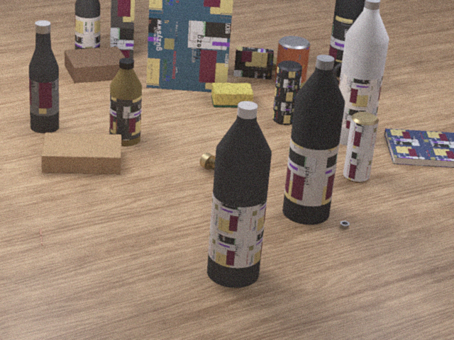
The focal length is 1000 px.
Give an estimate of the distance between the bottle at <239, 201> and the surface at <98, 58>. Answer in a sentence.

In the real scene, the bottle at <239, 201> and the surface at <98, 58> are separated by 89 cm, point to point.

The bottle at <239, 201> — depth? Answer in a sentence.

The range from the camera to the bottle at <239, 201> is 157 cm.

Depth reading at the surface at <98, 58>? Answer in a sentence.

The surface at <98, 58> is at a depth of 234 cm.

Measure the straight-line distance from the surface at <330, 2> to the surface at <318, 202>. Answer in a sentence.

The distance of the surface at <330, 2> from the surface at <318, 202> is about 124 cm.

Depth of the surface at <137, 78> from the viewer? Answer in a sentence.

The surface at <137, 78> appears at a camera distance of 201 cm.

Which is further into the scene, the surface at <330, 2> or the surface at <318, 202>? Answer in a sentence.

Of the two, the surface at <330, 2> and the surface at <318, 202>, the farther is the surface at <330, 2>.

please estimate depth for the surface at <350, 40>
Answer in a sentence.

The range from the camera to the surface at <350, 40> is 203 cm.

